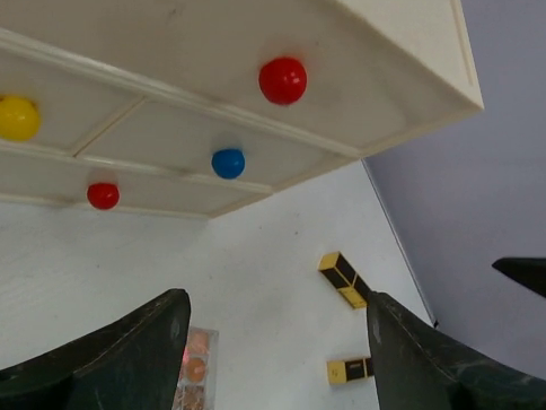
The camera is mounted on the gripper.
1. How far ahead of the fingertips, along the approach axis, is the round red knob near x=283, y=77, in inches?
3.0 in
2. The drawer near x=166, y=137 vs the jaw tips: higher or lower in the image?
higher
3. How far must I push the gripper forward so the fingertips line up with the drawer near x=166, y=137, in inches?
4.1 in
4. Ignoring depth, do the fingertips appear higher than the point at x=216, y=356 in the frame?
yes
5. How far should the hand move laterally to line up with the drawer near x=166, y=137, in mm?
58 mm left
